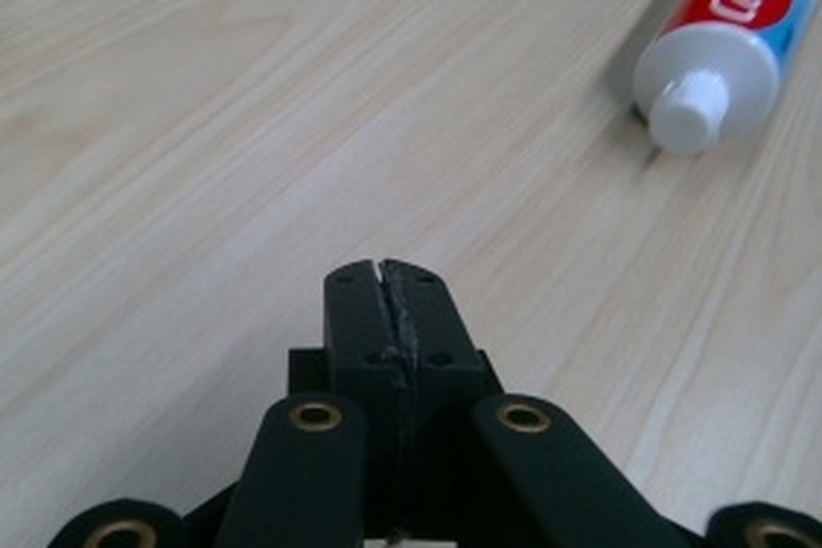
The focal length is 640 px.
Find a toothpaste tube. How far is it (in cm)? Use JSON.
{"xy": [712, 65], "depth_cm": 17.8}
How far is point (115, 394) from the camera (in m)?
0.137
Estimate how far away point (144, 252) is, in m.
0.157
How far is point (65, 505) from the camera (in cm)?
12.5
